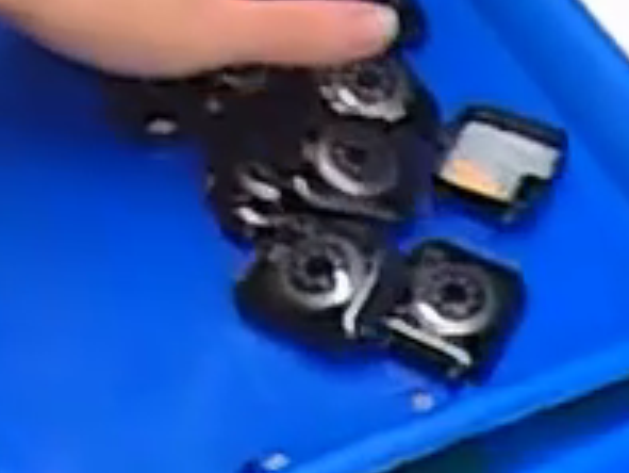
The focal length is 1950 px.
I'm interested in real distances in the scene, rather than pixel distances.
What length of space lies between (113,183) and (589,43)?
0.160 meters

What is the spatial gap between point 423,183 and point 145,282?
9.1cm

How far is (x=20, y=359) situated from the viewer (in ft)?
1.799

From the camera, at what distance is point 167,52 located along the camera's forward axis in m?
0.570

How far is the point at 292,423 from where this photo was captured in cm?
54.2

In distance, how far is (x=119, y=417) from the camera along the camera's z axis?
1.778 ft

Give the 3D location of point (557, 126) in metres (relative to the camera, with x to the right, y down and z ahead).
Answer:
(0.078, -0.035, 0.621)

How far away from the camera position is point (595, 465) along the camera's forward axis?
51.3cm

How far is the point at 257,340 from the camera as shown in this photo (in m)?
0.556

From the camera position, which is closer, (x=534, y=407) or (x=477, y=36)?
(x=534, y=407)

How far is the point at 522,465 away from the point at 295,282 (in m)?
0.089

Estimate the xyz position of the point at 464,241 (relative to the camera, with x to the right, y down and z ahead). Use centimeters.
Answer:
(4.4, 0.1, 57.6)

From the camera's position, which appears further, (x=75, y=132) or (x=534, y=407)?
(x=75, y=132)

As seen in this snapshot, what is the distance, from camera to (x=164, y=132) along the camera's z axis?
60.7 cm

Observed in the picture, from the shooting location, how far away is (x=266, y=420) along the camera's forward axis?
0.542 metres

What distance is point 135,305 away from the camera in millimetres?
560

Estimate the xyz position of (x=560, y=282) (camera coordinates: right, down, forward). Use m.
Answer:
(0.072, 0.014, 0.567)

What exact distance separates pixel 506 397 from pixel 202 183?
0.431 ft

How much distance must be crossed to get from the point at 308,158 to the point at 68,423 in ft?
0.354

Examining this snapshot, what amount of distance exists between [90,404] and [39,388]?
0.048ft
